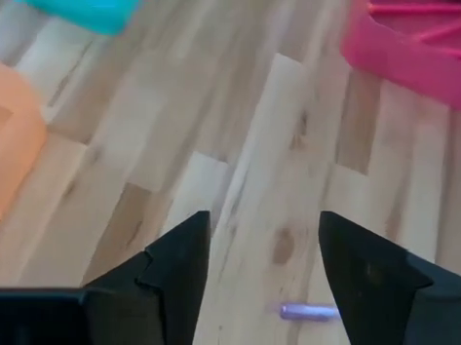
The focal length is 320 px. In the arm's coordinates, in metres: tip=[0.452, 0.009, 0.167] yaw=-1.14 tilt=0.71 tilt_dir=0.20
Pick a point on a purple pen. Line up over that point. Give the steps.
Purple pen: pixel (294, 311)
Going straight down, the gripper lands at: (215, 261)
Error right in the image ≈ 0.070 m
Error up in the image ≈ -0.041 m
Image right, in the arm's axes = (cos(yaw), sin(yaw)) = (cos(-1.14), sin(-1.14)) = (0.418, -0.909)
Image up, in the arm's axes = (-sin(yaw), cos(yaw)) = (0.909, 0.418)
Move = error right * image right + error up * image up = 0.070 * (0.418, -0.909) + (-0.041) * (0.909, 0.418) = (-0.008, -0.081) m
Goal = tip + move = (0.452, 0.009) + (-0.008, -0.081) = (0.444, -0.072) m
Distance to move = sqrt((-0.008)^2 + (-0.081)^2) = 0.081 m
Already lined up (within 0.02 m)? 0.081 >= 0.02, so no
